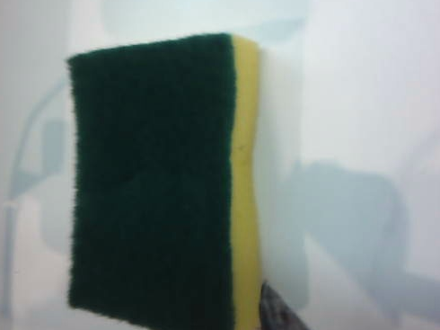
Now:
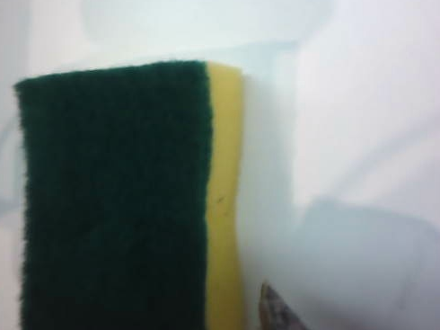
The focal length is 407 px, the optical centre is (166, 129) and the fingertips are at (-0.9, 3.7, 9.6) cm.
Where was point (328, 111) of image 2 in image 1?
[330, 76]
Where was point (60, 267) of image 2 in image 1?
[104, 211]
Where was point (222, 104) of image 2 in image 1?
[244, 69]
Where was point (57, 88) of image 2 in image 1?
[105, 60]
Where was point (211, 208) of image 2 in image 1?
[234, 153]
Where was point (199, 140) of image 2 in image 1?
[225, 97]
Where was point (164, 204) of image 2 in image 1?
[195, 151]
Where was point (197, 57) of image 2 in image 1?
[223, 31]
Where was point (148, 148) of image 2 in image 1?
[182, 106]
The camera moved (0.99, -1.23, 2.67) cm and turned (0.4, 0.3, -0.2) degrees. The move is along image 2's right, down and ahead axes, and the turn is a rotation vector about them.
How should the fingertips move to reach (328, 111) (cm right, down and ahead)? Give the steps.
Same point in image 1: (330, 76)
Lens distortion: small
With the camera's turn undone = (330, 76) rotated by (-0.4, -0.3, 0.2) degrees = (328, 80)
Disparity in y = 80 - 111 = -31 px
Pixels from centre = 80 - 129 = -49 px
Depth = (focal length · move down - pixels from centre · move ahead) / disparity = (407 · (-1.23) - (-49) · 2.67) / (-31) = (-500.61 - (-130.83)) / (-31) = -369.78 / (-31) = 11.9 cm
Right of the camera = (x - centre x) · depth / focal length = (328 - 166) · 11.9 / 407 = 4.7 cm
Down from the camera = (y - centre y) · depth / focal length = (111 - 129) · 11.9 / 407 = -0.5 cm
From the fingertips = (right, down, depth) - fingertips = (4.7, -0.5, 11.9) - (-0.9, 3.7, 9.6) = (5.6, -4.2, 2.3) cm
Is that point where the fingertips would close? no
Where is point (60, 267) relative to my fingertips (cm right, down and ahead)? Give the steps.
Same point in image 1: (104, 211)
Lens distortion: small
With the camera's turn undone = (104, 211) rotated by (-0.4, -0.3, 0.2) degrees = (101, 214)
Disparity in y = 214 - 267 = -53 px
Pixels from centre = 214 - 129 = 85 px
Depth = (focal length · move down - pixels from centre · move ahead) / disparity = (407 · (-1.23) - 85 · 2.67) / (-53) = (-500.61 - 226.95) / (-53) = -727.56 / (-53) = 13.7 cm
Right of the camera = (x - centre x) · depth / focal length = (60 - 166) · 13.7 / 407 = -3.6 cm
Down from the camera = (y - centre y) · depth / focal length = (267 - 129) · 13.7 / 407 = 4.6 cm
From the fingertips = (right, down, depth) - fingertips = (-3.6, 4.6, 13.7) - (-0.9, 3.7, 9.6) = (-2.7, 0.9, 4.1) cm
Is that point where the fingertips would close? no
